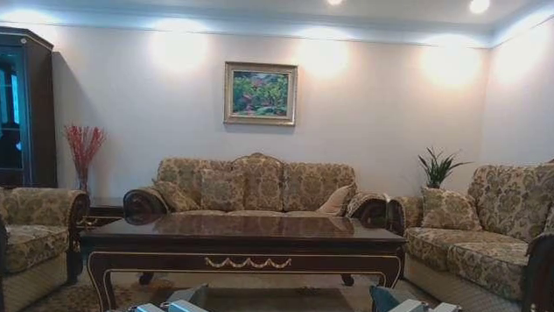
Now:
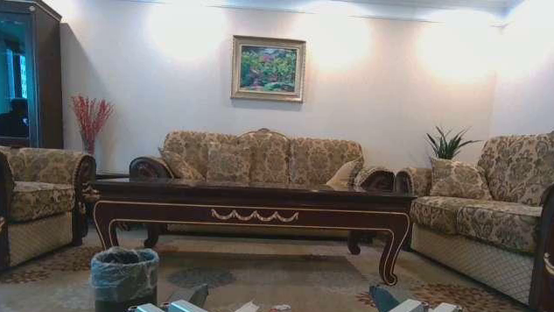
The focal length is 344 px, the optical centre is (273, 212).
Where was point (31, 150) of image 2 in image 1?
[25, 190]
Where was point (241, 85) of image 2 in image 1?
[233, 110]
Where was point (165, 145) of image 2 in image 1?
[159, 172]
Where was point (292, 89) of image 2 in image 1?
[285, 113]
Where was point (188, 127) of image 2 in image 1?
[181, 154]
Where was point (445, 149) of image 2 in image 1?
[437, 170]
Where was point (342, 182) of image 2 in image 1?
[335, 209]
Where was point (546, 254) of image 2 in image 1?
[533, 305]
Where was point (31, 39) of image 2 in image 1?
[23, 70]
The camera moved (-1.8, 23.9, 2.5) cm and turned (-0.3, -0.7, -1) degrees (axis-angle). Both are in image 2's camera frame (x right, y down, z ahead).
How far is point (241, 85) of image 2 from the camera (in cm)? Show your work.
Match in image 1: (233, 110)
Lens distortion: small
Without the rotation = (233, 110) rotated by (0.3, 0.7, 1) degrees = (239, 108)
Shift in y = 108 - 85 = 23 px
Pixels from centre = 108 - 212 = -104 px
Depth = (focal length * move down - pixels from centre * move ahead) / shift = (344 * 23.9 - (-104) * 2.5) / 23 = (8221.6 - (-260)) / 23 = 8481.6 / 23 = 368.8 cm
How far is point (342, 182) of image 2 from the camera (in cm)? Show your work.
Match in image 1: (335, 209)
Lens distortion: small
Without the rotation = (335, 209) rotated by (0.3, 0.7, 1) degrees = (339, 208)
Shift in y = 208 - 182 = 26 px
Pixels from centre = 208 - 212 = -4 px
Depth = (focal length * move down - pixels from centre * move ahead) / shift = (344 * 23.9 - (-4) * 2.5) / 26 = (8221.6 - (-10)) / 26 = 8231.6 / 26 = 316.6 cm
